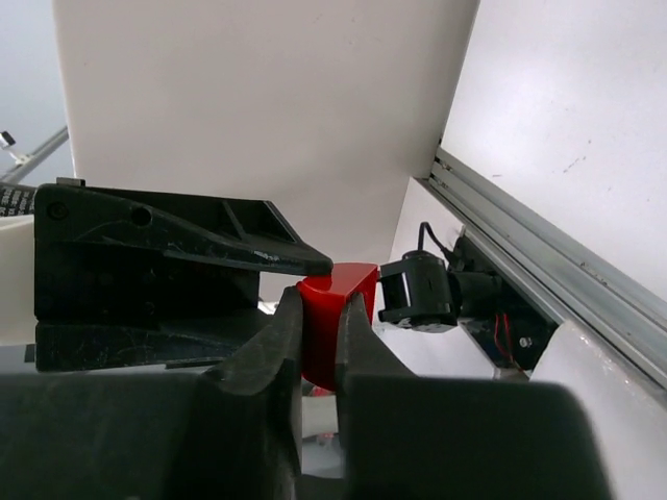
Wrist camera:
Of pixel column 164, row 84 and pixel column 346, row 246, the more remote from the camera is pixel column 346, row 246.
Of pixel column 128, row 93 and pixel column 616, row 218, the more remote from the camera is pixel column 128, row 93.
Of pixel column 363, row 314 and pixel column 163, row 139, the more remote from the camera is pixel column 163, row 139.
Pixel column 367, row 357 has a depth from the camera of 85mm.
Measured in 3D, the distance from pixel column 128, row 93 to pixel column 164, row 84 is 50mm.
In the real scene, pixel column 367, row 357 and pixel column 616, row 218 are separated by 368mm, point to point.
